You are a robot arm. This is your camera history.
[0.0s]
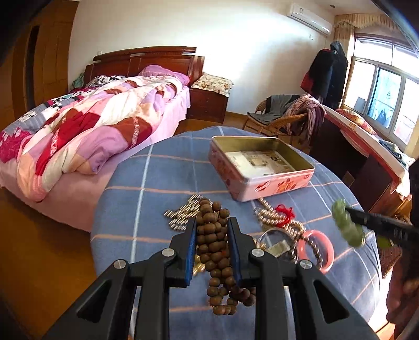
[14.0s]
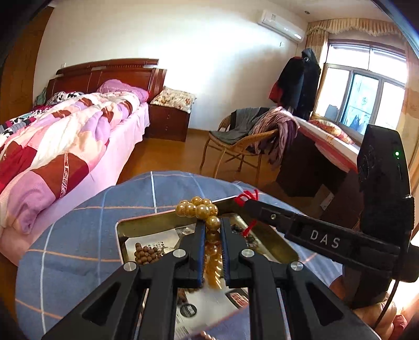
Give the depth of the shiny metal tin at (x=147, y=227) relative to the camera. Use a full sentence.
The estimated depth of the shiny metal tin at (x=147, y=227) from the camera is 20.0 cm.
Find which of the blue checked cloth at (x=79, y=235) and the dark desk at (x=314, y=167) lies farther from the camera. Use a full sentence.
Of the blue checked cloth at (x=79, y=235) and the dark desk at (x=314, y=167), the one sitting further away is the dark desk.
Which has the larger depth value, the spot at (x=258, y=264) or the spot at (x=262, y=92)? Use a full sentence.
Of the two, the spot at (x=258, y=264) and the spot at (x=262, y=92), the farther is the spot at (x=262, y=92).
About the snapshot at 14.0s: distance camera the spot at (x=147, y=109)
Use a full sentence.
Looking through the camera, the spot at (x=147, y=109) is about 165.9 cm away.
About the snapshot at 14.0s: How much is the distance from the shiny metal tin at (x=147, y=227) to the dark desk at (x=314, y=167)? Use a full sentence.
From the shiny metal tin at (x=147, y=227) to the dark desk at (x=314, y=167) it is 160.9 cm.
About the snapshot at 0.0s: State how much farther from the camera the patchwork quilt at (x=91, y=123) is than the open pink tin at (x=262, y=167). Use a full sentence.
The depth of the patchwork quilt at (x=91, y=123) exceeds that of the open pink tin at (x=262, y=167) by 22.2 cm.
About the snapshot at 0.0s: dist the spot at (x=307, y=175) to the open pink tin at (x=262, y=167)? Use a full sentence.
The distance separating the spot at (x=307, y=175) and the open pink tin at (x=262, y=167) is roughly 10.5 cm.
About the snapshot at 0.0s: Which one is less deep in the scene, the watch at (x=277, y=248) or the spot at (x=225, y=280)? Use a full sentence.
Comparing how far the watch at (x=277, y=248) and the spot at (x=225, y=280) are from the camera, the nearer is the spot at (x=225, y=280).
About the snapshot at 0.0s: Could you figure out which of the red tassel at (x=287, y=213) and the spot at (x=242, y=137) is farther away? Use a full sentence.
Out of the red tassel at (x=287, y=213) and the spot at (x=242, y=137), the one further from the camera is the spot at (x=242, y=137).
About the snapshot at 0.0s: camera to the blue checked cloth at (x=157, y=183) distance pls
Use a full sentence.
The depth of the blue checked cloth at (x=157, y=183) is 25.8 cm.
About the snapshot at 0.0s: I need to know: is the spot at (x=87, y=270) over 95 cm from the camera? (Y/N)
N
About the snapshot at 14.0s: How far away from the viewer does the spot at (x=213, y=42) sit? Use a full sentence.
From where the picture was taken, the spot at (x=213, y=42) is about 165.8 cm away.
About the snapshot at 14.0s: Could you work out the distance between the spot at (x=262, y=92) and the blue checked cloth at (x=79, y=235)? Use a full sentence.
The real-world distance between the spot at (x=262, y=92) and the blue checked cloth at (x=79, y=235) is approximately 274.0 cm.
